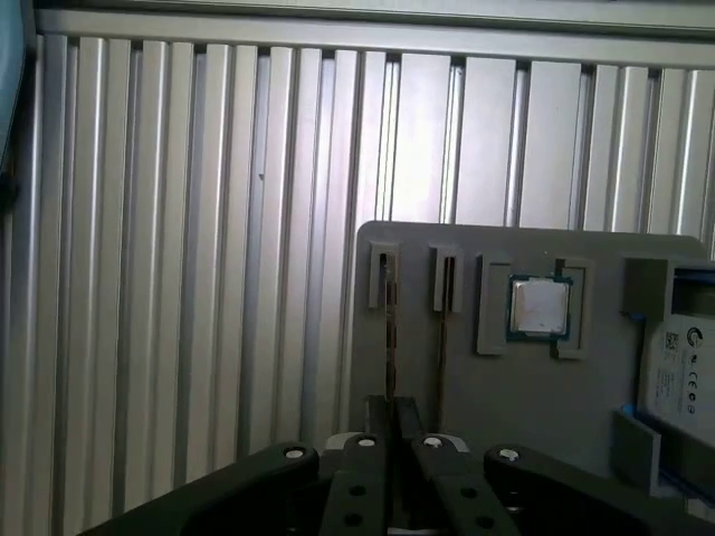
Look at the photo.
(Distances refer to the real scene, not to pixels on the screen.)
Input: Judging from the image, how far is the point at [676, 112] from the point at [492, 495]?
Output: Around 28.1 cm.
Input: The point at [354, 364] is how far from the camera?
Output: 26.9 cm or so.
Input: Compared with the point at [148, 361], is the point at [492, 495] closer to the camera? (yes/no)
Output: yes
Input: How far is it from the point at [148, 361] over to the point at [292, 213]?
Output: My estimate is 13.1 cm.
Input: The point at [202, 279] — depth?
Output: Its depth is about 27.6 cm.
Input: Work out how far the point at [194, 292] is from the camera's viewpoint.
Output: Roughly 27.6 cm.
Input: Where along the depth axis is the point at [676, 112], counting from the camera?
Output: I'd estimate 26.3 cm.
